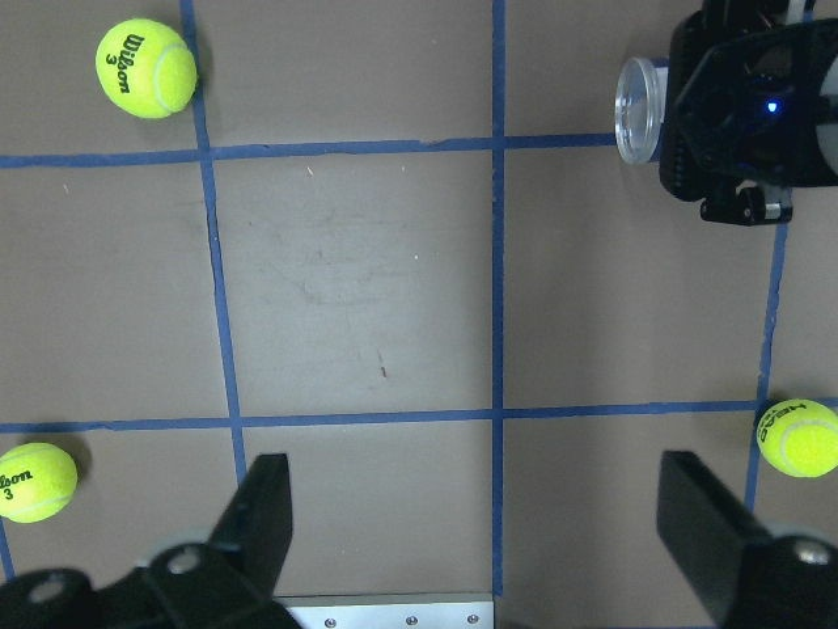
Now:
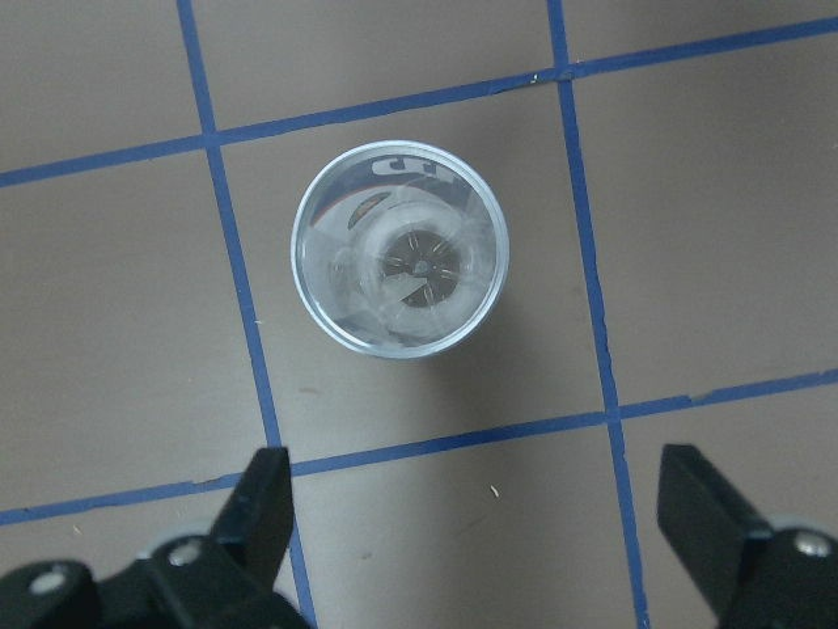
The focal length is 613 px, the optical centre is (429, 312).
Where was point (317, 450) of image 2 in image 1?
[534, 126]
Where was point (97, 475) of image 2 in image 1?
[336, 120]
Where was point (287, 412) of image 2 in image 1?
[515, 86]
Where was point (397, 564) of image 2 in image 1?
[582, 238]
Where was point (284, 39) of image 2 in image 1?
out of view
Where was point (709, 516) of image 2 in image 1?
on the gripper
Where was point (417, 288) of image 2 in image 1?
out of view
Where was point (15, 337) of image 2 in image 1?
out of view
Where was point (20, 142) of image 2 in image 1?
out of view
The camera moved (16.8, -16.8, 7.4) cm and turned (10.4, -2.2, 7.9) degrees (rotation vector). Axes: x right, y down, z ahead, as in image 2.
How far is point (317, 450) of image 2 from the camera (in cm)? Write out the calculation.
Match in image 1: (534, 126)
Lens distortion: small
With the camera's turn undone = (534, 126) rotated by (-10.4, 2.2, -7.9) degrees = (536, 228)
Parallax in y = 228 - 450 = -222 px
Pixels from centre = 228 - 312 = -84 px
Depth = (focal length * move down - pixels from centre * move ahead) / parallax = (613 * (-16.8) - (-84) * 7.4) / (-222) = (-10298.4 - (-621.6)) / (-222) = -9676.8 / (-222) = 43.6 cm
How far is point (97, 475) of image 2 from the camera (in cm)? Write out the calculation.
Match in image 1: (336, 120)
Lens distortion: small
With the camera's turn undone = (336, 120) rotated by (-10.4, 2.2, -7.9) degrees = (346, 249)
Parallax in x = 346 - 97 = 249 px
Pixels from centre = 346 - 429 = -83 px
Depth = (focal length * move right - pixels from centre * move ahead) / parallax = (613 * 16.8 - (-83) * 7.4) / 249 = (10298.4 - (-614.2)) / 249 = 10912.6 / 249 = 43.8 cm
